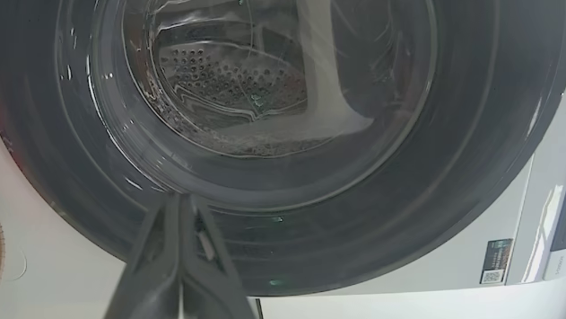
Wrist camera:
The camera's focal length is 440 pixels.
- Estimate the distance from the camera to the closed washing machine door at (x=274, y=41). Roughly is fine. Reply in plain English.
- Its depth is about 415 millimeters.
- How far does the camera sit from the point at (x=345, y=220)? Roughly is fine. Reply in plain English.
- Close to 449 millimeters.
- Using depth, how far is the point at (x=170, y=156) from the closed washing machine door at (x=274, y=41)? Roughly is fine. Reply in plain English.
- roughly 152 millimeters
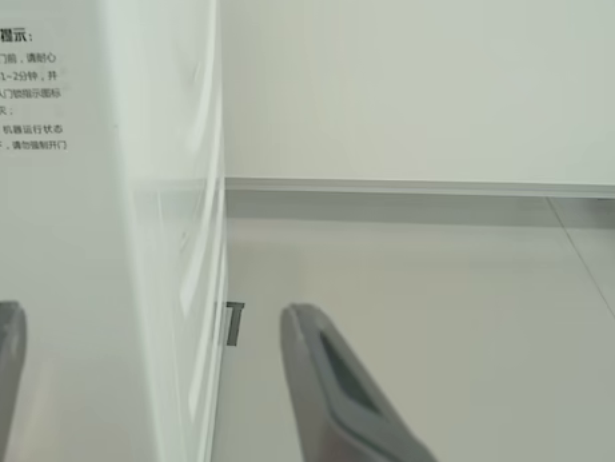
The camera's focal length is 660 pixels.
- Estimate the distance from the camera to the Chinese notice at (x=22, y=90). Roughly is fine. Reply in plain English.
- Its depth is about 208 millimeters.
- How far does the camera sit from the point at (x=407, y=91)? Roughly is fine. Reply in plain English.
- Close to 864 millimeters.
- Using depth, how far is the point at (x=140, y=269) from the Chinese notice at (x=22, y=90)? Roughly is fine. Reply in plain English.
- roughly 85 millimeters
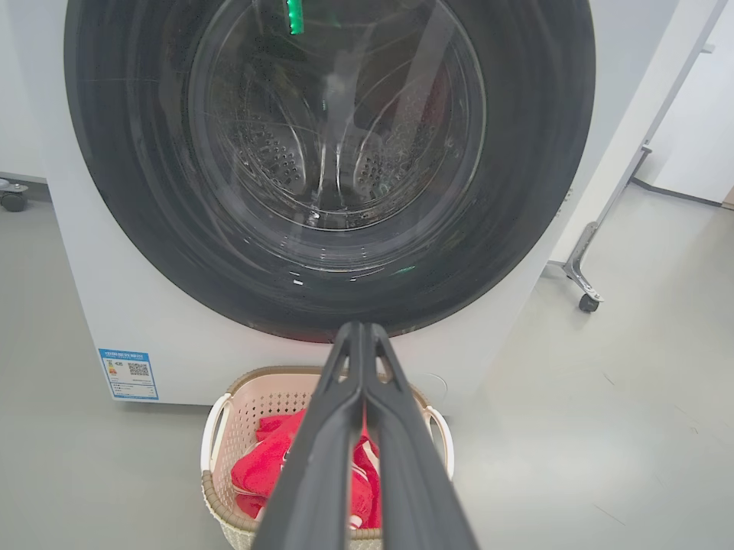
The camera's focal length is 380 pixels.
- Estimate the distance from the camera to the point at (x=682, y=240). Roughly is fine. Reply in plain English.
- Its depth is about 1948 millimeters.
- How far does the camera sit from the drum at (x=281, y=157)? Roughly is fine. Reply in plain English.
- Close to 426 millimeters.
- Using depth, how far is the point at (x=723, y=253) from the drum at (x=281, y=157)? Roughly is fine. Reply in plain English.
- roughly 2464 millimeters
